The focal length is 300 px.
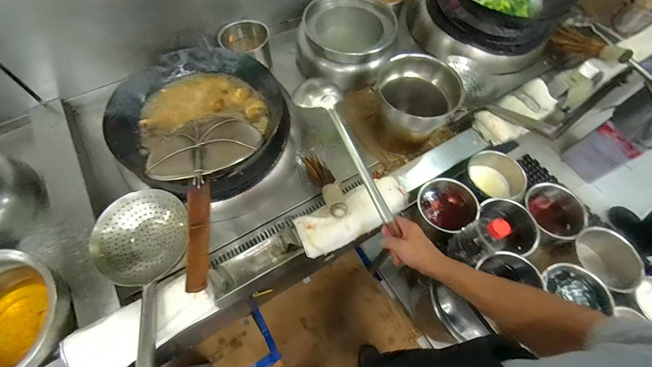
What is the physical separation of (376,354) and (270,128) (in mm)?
1138

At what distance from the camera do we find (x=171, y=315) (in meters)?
0.693

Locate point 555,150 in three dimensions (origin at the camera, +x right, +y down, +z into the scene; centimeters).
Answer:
(148.5, -21.5, 193.9)

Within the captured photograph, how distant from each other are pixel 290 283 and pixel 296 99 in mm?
1088

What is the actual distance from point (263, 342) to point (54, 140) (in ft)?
3.918

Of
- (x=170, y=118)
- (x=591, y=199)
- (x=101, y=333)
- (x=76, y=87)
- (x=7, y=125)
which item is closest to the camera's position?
(x=101, y=333)

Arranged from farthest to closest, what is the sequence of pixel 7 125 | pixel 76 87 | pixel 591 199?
pixel 591 199
pixel 76 87
pixel 7 125

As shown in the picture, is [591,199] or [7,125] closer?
[7,125]

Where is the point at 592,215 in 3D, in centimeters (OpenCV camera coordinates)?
(166.6, 19.8, 187.9)

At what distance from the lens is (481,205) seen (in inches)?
32.38

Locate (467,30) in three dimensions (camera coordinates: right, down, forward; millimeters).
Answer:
(564, -608, 1191)

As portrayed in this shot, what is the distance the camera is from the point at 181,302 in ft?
2.347

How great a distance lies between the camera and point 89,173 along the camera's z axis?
0.922 meters

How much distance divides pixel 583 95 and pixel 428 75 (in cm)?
68.7

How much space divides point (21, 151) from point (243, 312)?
3.446ft

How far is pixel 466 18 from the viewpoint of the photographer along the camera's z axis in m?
1.170

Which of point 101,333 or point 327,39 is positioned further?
point 327,39

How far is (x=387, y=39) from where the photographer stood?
1129 millimetres

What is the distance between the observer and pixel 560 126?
5.950 ft

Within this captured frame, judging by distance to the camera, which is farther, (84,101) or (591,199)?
(591,199)

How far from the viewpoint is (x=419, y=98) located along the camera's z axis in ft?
3.131

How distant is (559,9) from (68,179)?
6.577ft

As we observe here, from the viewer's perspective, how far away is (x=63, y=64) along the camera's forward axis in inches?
39.49
